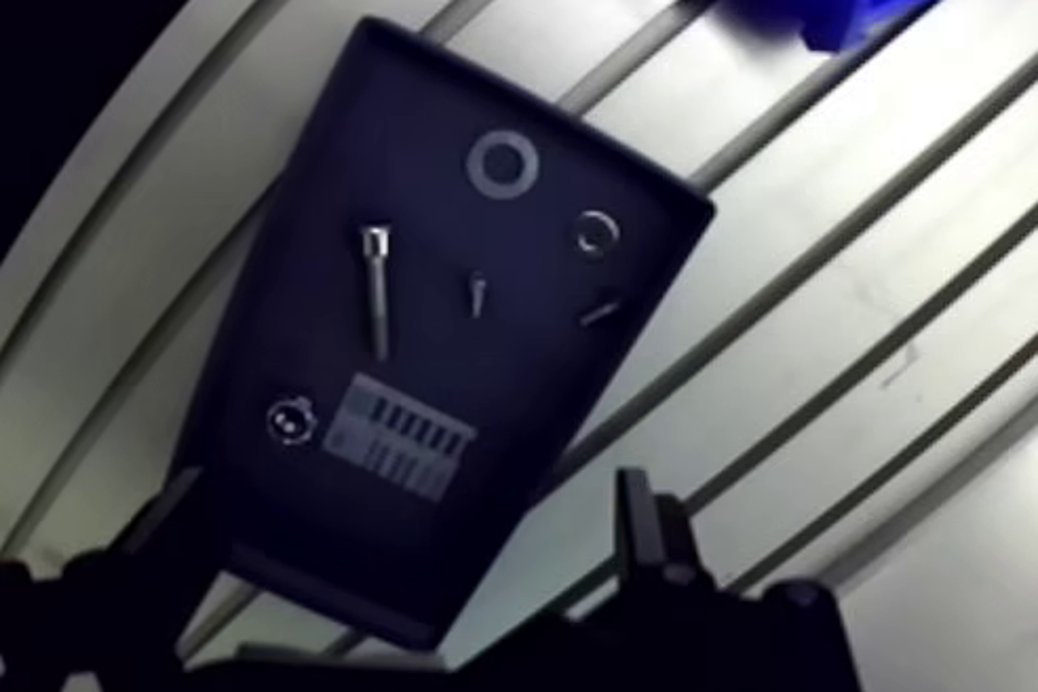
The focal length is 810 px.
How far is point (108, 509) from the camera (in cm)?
31.6
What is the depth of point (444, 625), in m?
0.312
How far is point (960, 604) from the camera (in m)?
0.349
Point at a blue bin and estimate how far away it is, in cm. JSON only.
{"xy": [838, 17], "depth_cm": 20.0}
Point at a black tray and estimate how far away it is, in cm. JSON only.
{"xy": [380, 458], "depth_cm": 30.4}
